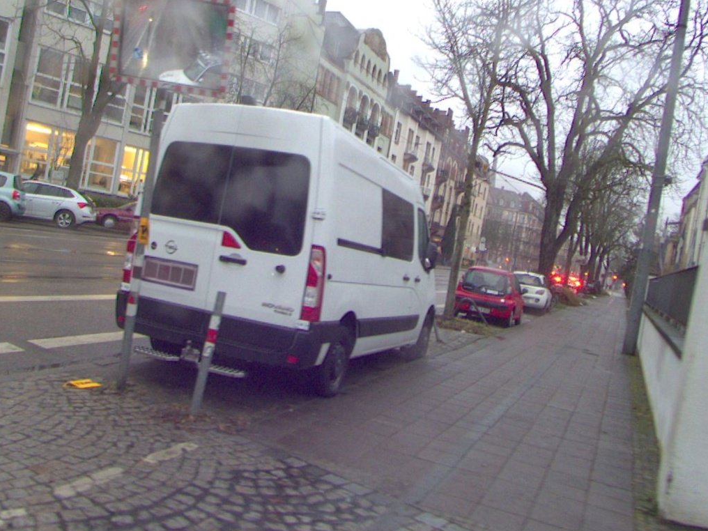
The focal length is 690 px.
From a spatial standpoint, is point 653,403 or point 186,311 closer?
point 186,311

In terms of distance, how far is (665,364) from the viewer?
25.7ft

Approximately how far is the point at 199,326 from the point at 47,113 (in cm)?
3329

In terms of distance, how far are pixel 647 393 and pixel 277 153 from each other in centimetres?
691

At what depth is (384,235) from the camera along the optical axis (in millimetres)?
7046

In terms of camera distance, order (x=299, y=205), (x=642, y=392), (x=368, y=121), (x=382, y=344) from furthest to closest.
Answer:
(x=368, y=121) > (x=642, y=392) > (x=382, y=344) > (x=299, y=205)

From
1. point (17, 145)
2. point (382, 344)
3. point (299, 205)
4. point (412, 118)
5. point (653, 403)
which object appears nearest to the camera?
point (299, 205)

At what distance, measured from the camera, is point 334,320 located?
20.0 ft

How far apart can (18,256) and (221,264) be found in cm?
862

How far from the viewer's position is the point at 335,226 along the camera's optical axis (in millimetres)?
5870

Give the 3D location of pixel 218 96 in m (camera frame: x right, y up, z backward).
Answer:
(-1.01, 1.21, -5.03)

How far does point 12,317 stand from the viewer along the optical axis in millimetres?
7422

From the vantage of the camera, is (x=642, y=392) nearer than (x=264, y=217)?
No

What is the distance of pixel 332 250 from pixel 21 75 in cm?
3413

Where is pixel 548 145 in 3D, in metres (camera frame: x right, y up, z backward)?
(8.90, 5.28, -31.94)

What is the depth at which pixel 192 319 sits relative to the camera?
19.2ft

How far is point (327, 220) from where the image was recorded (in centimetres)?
574

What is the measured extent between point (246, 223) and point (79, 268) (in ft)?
26.4

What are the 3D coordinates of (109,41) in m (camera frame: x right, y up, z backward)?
(-1.74, 1.53, -4.74)

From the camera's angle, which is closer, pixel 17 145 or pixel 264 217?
pixel 264 217

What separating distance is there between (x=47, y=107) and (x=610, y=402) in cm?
3344

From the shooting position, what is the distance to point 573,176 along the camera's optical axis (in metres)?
31.7

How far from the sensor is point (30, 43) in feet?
111
